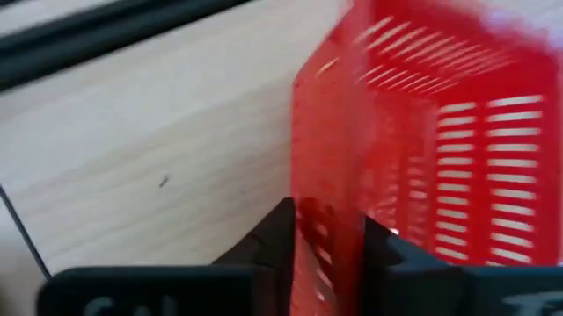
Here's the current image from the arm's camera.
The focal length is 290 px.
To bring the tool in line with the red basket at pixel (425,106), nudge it right.
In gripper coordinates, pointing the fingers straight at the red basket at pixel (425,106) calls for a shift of 6.5 centimetres right and 3.1 centimetres up.
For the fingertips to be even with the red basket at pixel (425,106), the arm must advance 5.6 centimetres.
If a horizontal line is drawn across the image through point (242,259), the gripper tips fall above it.
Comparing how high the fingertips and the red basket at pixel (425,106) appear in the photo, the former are lower.
